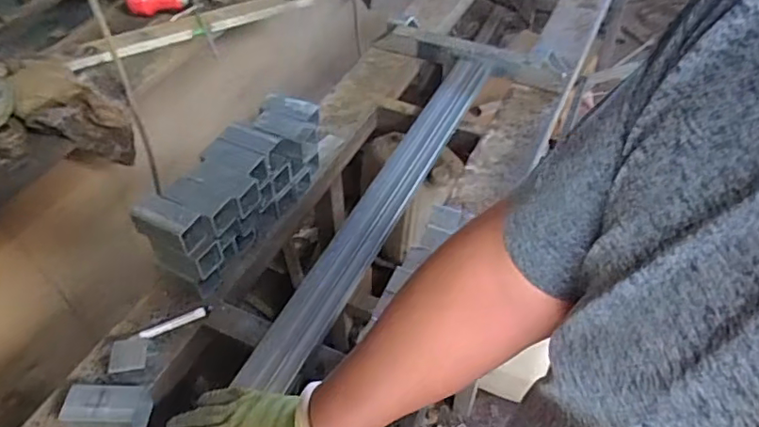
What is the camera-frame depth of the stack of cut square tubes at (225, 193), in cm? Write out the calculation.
Edge pixels: (159, 262), (318, 105)
Physical size across the view ~ 31.3 cm
Size in the image = sqrt((318 - 159)**2 + (262 - 105)**2) = 223 px
Focal length ~ 580 px
Distance = focal length * physical size / size in the image = 580 * 31.3 / 223 = 81.4 cm
